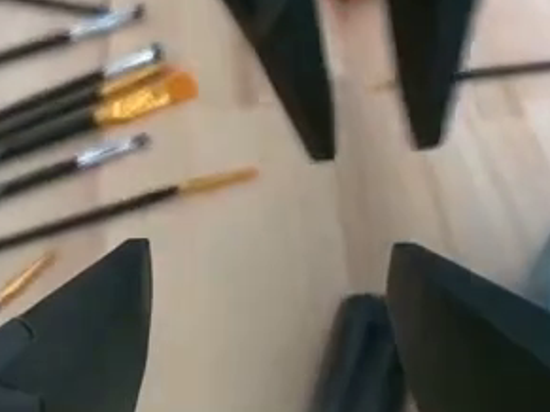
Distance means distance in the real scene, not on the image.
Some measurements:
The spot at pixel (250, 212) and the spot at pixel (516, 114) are one hundred sixty-seven millimetres apart.
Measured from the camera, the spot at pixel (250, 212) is two hundred eighty-four millimetres away.
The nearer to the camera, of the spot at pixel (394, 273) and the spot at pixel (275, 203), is the spot at pixel (394, 273).
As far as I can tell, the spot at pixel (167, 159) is two hundred ninety-six millimetres from the camera.
